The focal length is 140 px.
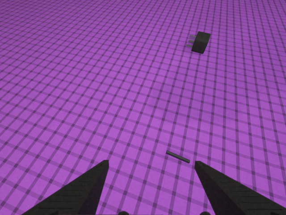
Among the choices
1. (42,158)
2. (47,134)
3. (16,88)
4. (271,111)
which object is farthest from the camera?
(16,88)

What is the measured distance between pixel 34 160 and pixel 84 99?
4.70 inches

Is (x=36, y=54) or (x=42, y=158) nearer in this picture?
(x=42, y=158)

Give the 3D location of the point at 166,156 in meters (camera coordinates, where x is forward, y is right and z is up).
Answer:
(0.204, 0.035, -0.073)

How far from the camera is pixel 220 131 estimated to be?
0.225m

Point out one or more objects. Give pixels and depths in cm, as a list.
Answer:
- charger [199,42]: 31.1 cm

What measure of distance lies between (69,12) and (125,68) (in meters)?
0.333

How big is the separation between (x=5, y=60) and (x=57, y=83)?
16.1 cm

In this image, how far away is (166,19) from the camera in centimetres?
42.2

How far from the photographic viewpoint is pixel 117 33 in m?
0.381

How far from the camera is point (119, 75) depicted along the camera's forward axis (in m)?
0.293

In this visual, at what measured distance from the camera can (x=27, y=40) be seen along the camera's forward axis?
1.186ft

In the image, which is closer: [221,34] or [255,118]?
[255,118]

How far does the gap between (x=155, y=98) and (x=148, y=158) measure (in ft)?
0.368

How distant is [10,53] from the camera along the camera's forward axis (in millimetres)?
331

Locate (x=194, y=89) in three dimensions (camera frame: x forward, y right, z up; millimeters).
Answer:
(273, 103, 35)

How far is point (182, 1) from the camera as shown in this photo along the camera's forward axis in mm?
494

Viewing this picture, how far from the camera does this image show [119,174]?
7.52 inches
